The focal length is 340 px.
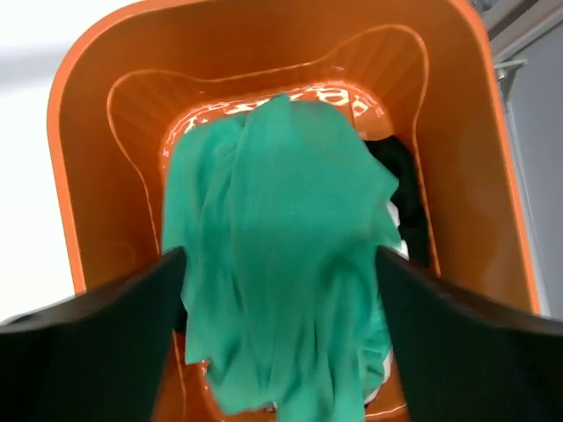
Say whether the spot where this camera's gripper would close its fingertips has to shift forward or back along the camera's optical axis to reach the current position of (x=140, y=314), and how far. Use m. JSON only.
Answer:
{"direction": "back", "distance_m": 0.048}

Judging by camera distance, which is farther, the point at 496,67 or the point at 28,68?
the point at 28,68

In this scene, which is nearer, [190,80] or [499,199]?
[499,199]

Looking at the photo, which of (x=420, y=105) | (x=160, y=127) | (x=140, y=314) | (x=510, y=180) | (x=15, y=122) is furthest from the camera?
(x=15, y=122)

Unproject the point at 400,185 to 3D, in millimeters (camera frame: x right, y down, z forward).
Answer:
(107, -27, 309)

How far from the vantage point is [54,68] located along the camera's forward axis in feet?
1.232

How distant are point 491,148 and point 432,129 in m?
0.072

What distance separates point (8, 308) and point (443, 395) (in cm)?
44.8

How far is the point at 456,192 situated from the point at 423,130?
2.55 inches

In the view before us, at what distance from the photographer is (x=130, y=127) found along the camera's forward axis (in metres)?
0.282

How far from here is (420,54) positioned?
259 mm

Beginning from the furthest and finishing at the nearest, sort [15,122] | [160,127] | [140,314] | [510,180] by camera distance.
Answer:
[15,122]
[160,127]
[510,180]
[140,314]

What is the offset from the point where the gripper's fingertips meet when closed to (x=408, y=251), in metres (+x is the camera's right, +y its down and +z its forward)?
(0.117, 0.015, 0.163)

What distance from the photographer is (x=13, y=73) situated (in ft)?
1.230

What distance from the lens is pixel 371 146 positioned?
1.066 feet

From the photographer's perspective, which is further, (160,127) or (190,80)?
(160,127)

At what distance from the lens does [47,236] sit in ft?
1.223

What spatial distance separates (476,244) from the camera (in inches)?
9.91

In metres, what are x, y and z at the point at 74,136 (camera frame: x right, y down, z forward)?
(-0.133, -0.050, 0.217)

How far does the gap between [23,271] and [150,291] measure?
359mm

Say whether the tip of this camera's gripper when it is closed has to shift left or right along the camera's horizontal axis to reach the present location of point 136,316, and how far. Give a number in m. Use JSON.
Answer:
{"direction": "left", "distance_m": 0.041}

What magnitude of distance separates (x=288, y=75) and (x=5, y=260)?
0.362m

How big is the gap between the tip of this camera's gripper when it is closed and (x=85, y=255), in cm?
13.5

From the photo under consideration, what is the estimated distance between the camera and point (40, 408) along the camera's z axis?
2.55 inches

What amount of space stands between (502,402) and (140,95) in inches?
11.50

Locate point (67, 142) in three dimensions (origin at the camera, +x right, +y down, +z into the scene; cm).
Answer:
(-13.3, -4.5, 21.0)

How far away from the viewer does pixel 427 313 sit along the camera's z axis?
94mm
